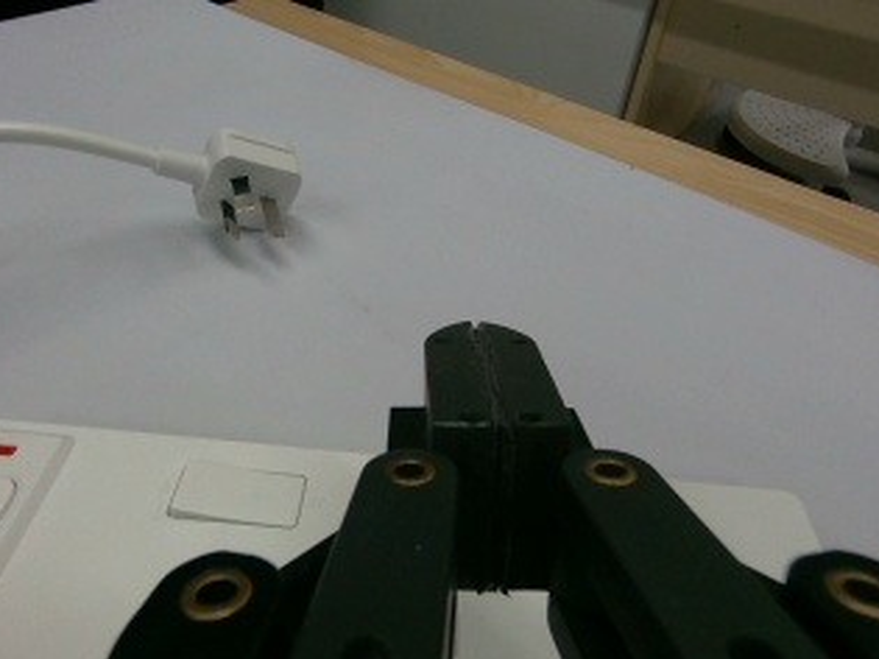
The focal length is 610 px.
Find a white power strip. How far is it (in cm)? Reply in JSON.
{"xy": [18, 551], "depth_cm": 12.7}
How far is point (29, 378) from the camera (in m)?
0.192
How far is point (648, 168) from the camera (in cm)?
35.2
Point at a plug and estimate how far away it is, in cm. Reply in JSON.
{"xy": [249, 185], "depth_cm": 23.4}
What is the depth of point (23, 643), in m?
0.115
